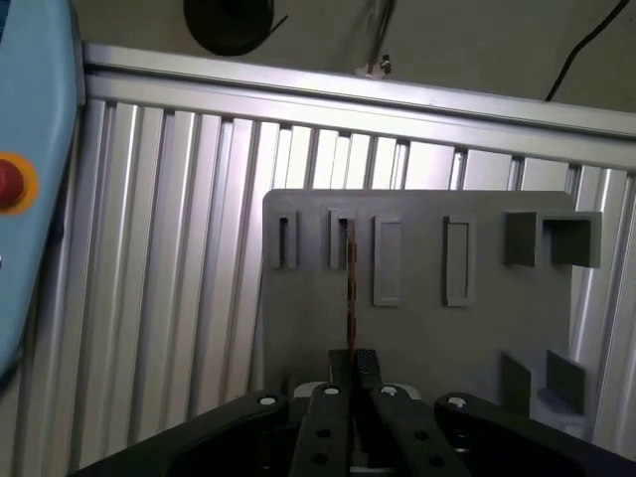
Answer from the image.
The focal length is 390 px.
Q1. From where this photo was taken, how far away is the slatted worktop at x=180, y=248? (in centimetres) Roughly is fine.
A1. 27cm

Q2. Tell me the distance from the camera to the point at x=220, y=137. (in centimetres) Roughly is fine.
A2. 27cm

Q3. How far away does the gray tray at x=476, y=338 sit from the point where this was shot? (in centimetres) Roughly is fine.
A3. 26cm

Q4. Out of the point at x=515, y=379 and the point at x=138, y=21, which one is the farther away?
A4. The point at x=138, y=21

